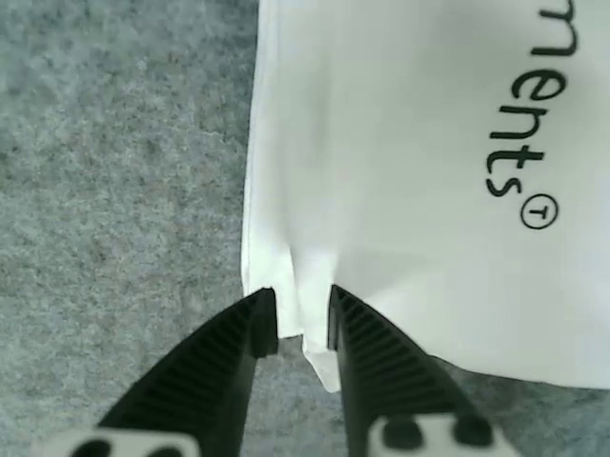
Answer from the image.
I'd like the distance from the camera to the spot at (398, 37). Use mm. 118 mm
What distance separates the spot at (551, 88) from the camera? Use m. 0.121 m
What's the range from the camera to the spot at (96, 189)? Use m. 0.139 m
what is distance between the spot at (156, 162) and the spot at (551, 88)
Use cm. 11.8 cm
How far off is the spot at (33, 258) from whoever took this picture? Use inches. 5.9 in
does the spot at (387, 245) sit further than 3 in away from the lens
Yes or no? yes
